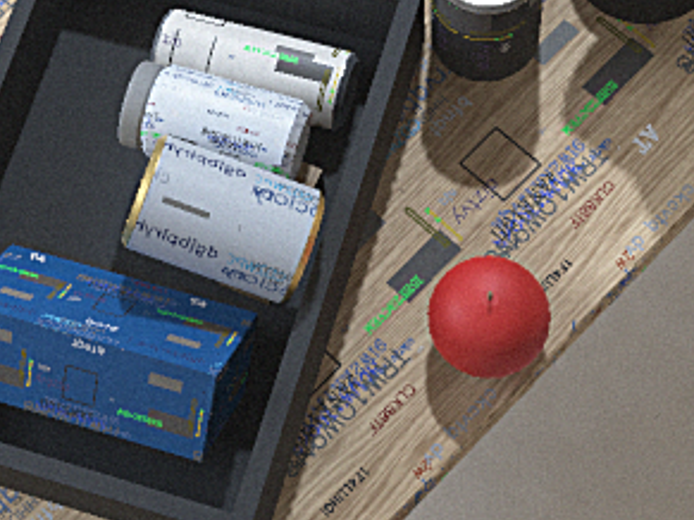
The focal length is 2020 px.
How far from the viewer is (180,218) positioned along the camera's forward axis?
120.9 centimetres

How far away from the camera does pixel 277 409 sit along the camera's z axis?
4.018 feet

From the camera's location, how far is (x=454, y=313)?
1.251 m

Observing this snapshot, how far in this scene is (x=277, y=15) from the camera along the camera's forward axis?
4.573 ft

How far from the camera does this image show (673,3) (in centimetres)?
135.6

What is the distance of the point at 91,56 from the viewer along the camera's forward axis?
4.570ft

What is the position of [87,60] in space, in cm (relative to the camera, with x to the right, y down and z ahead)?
(-18.1, -13.8, 139.2)

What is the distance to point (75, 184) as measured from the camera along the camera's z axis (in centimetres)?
136.0

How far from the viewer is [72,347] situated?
1.215 meters

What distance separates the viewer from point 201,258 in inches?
48.11
